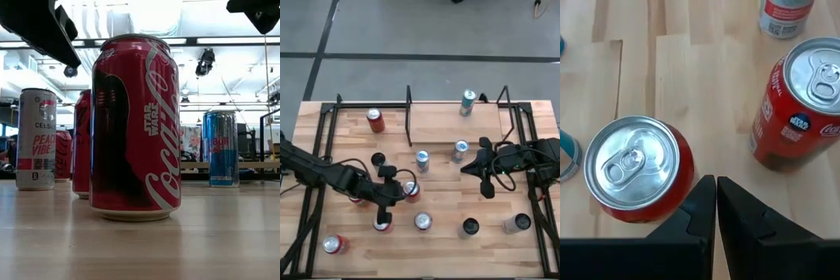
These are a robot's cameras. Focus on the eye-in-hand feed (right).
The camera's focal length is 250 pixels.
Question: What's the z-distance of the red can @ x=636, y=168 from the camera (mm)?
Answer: 136

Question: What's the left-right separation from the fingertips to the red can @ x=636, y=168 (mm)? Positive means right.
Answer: -41

